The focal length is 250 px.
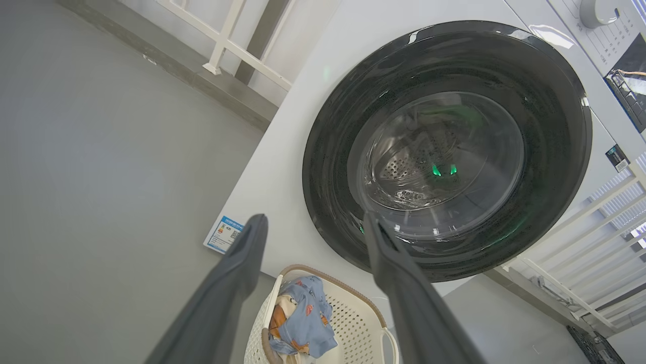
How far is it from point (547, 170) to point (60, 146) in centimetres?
95.8

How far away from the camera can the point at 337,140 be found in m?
0.390

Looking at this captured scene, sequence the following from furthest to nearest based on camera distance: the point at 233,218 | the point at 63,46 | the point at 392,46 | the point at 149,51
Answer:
the point at 149,51 → the point at 63,46 → the point at 233,218 → the point at 392,46

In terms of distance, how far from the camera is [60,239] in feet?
1.338

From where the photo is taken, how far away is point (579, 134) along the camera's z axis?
36.0 centimetres

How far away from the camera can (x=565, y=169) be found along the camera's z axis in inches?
15.23

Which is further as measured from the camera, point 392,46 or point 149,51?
point 149,51

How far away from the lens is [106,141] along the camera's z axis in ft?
1.997

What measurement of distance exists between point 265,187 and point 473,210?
1.353 ft

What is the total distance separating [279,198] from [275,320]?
218 mm

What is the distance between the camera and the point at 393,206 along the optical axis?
1.709 feet

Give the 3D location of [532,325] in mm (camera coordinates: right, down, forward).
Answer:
(1180, 822, 1337)

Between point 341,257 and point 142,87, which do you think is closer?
point 341,257

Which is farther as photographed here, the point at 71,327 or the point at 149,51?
the point at 149,51

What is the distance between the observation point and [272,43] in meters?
1.005

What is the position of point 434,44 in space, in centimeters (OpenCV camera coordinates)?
(14.7, -17.3, 31.7)

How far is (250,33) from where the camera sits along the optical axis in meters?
1.002

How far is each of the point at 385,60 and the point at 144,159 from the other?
63.7 centimetres

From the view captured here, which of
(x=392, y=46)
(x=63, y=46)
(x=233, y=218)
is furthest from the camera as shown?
(x=63, y=46)

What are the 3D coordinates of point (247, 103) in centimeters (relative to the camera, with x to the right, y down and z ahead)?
(-30.5, -30.6, 102.7)

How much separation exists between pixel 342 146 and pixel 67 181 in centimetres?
55.4

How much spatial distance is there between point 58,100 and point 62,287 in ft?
1.694

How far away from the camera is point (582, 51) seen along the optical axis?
1.128ft
